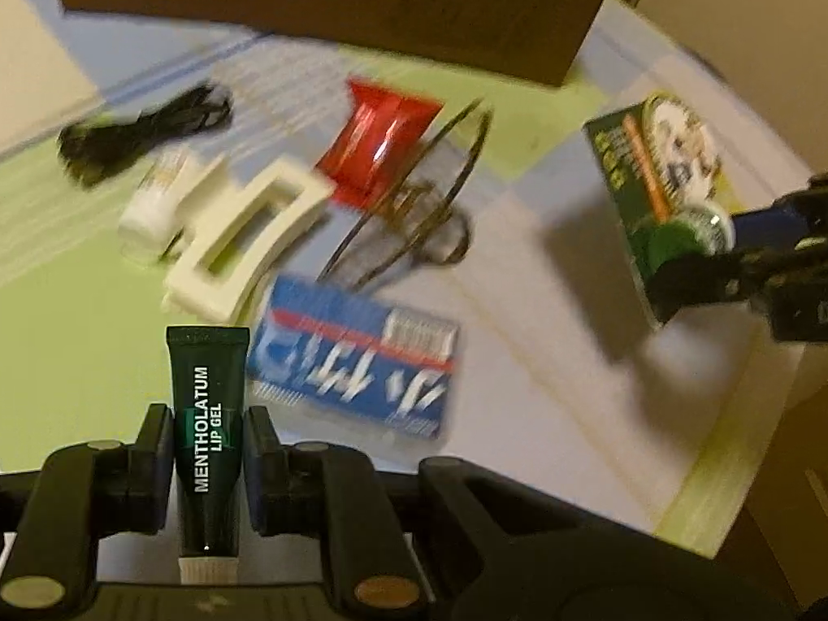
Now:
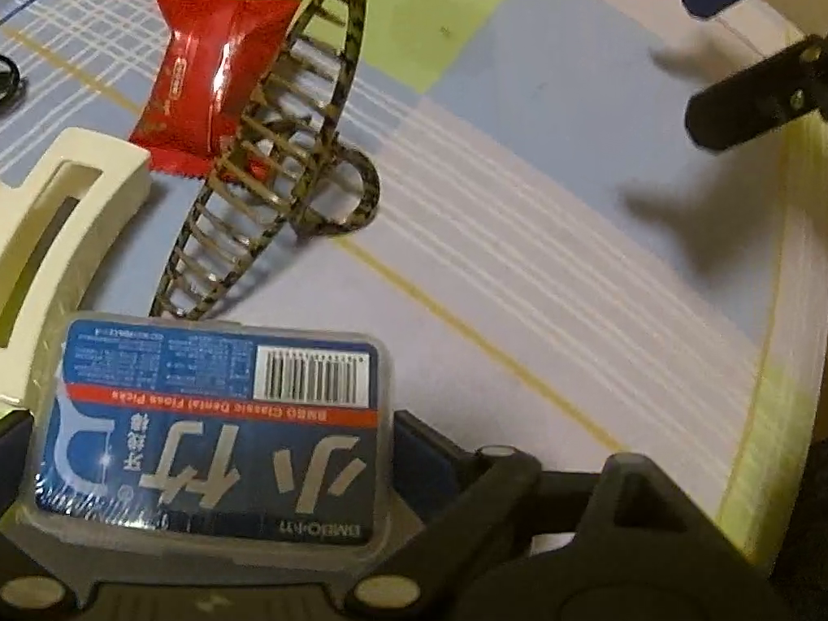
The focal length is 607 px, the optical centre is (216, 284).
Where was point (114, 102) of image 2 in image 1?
[299, 143]
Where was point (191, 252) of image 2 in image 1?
[349, 253]
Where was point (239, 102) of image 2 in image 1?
[391, 165]
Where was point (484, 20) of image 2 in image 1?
[563, 140]
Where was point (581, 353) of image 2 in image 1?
[585, 377]
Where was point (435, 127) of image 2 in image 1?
[514, 210]
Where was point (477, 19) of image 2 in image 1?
[558, 138]
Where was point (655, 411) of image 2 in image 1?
[631, 428]
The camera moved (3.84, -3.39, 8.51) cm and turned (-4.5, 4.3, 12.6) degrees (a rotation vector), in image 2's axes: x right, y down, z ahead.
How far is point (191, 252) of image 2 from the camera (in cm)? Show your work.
Same point in image 1: (349, 253)
Lens distortion: small
Without the rotation = (349, 253) rotated by (4.5, -4.3, -12.6) degrees = (288, 183)
Disparity in x = 288 - 191 = 97 px
Pixels from centre = 288 - 216 = 72 px
Depth = (focal length * move right - pixels from centre * move ahead) / disparity = (607 * 3.84 - 72 * 8.51) / 97 = (2330.88 - 612.72) / 97 = 1718.16 / 97 = 17.7 cm
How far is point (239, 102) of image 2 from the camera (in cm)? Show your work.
Same point in image 1: (391, 165)
Lens distortion: too large to triangulate
Depth by eye: about 18.7 cm
